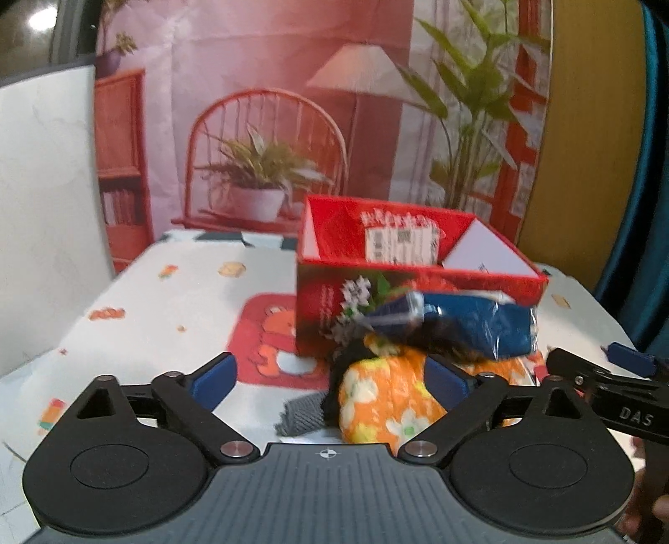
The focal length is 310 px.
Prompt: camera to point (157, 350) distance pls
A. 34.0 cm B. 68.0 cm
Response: A.

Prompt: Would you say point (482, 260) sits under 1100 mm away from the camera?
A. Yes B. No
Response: A.

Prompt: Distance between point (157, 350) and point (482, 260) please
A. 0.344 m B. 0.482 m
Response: B.

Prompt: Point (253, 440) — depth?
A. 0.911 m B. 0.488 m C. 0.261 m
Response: C.

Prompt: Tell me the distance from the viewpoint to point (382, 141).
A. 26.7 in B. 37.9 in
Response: A.

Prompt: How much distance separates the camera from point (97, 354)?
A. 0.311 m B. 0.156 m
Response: A.

